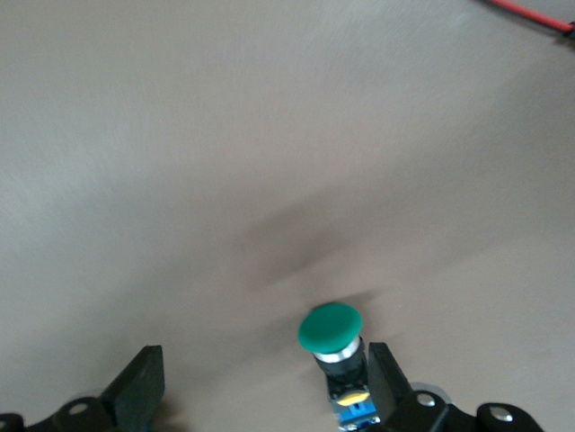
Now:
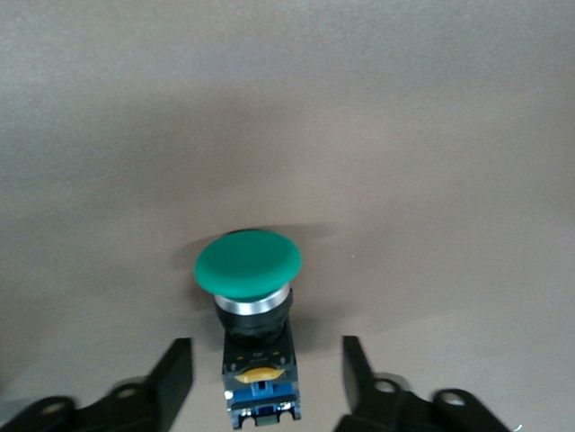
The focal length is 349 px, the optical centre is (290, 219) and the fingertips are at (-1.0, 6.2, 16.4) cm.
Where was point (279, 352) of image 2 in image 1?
[362, 382]
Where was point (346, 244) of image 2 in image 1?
[390, 299]
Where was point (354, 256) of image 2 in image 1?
[399, 306]
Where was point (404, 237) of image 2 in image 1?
[431, 284]
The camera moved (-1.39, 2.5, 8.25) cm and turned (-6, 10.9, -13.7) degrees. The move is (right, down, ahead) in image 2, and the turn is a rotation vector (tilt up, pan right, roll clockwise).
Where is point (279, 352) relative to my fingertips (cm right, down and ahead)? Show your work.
In image 1: (362, 382)
Lens distortion: small
Without the rotation = (362, 382) rotated by (6, -10.9, 13.7) degrees = (260, 342)
Shift in x = 260 - 279 = -19 px
Pixels from centre = 260 - 290 = -30 px
Depth = (focal length * move right - pixels from centre * move ahead) / shift = (349 * (-1.39) - (-30) * 8.25) / (-19) = (-485.11 - (-247.5)) / (-19) = -237.61 / (-19) = 12.5 cm
Right of the camera = (x - centre x) * depth / focal length = (279 - 290) * 12.5 / 349 = -0.4 cm
Down from the camera = (y - centre y) * depth / focal length = (352 - 219) * 12.5 / 349 = 4.8 cm
From the fingertips = (right, down, depth) - fingertips = (-0.4, 4.8, 12.5) - (-1.0, 6.2, 16.4) = (0.6, -1.4, -3.9) cm
Between the fingers? maybe
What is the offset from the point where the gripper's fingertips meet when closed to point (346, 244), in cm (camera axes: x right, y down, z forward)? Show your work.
In image 1: (390, 299)
Lens distortion: small
Without the rotation = (390, 299) rotated by (6, -10.9, 13.7) degrees = (304, 272)
Shift in x = 304 - 346 = -42 px
Pixels from centre = 304 - 290 = 14 px
Depth = (focal length * move right - pixels from centre * move ahead) / shift = (349 * (-1.39) - 14 * 8.25) / (-42) = (-485.11 - 115.5) / (-42) = -600.61 / (-42) = 14.3 cm
Right of the camera = (x - centre x) * depth / focal length = (346 - 290) * 14.3 / 349 = 2.3 cm
Down from the camera = (y - centre y) * depth / focal length = (244 - 219) * 14.3 / 349 = 1.0 cm
From the fingertips = (right, down, depth) - fingertips = (2.3, 1.0, 14.3) - (-1.0, 6.2, 16.4) = (3.3, -5.2, -2.1) cm
Between the fingers? no
